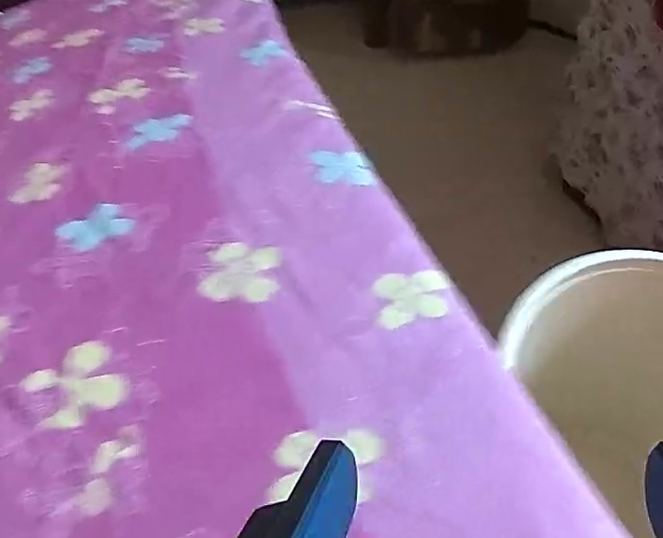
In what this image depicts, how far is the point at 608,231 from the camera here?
877 millimetres

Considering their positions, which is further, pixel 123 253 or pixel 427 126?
pixel 427 126

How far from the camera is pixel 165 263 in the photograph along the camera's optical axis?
0.278m

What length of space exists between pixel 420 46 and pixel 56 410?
1289 mm

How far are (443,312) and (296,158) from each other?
135mm

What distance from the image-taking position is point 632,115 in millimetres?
735

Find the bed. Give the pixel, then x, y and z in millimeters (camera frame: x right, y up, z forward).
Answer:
(169, 243), at (-84, 13, 288)

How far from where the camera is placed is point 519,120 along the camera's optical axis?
1165 mm

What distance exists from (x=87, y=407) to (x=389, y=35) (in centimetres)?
132.7

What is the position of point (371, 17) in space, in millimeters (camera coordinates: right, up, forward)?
(70, 639, 1377)

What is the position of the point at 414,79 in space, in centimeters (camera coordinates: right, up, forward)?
(17.6, 44.2, 128.6)

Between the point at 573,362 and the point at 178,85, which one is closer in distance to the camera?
the point at 178,85

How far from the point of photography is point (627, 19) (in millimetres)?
684

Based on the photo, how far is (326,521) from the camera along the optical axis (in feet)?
0.331

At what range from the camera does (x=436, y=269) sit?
0.274 m

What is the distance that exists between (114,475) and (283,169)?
19.0 cm

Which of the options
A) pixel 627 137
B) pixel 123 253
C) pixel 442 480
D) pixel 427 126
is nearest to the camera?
pixel 442 480

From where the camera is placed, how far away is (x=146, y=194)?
31.5cm
